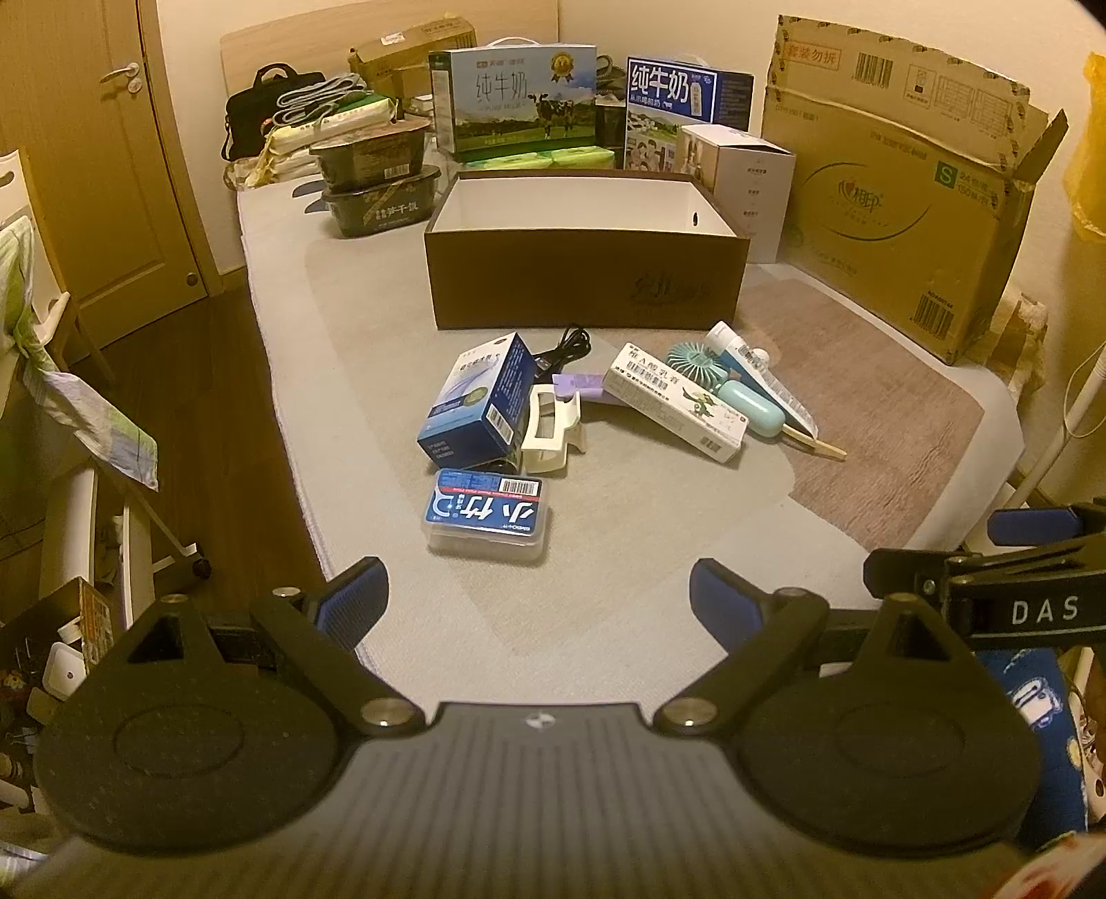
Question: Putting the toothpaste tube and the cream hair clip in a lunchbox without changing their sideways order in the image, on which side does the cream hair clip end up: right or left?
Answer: left

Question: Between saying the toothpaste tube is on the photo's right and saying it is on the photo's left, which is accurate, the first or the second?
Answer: the first

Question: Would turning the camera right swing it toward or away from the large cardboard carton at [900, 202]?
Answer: toward

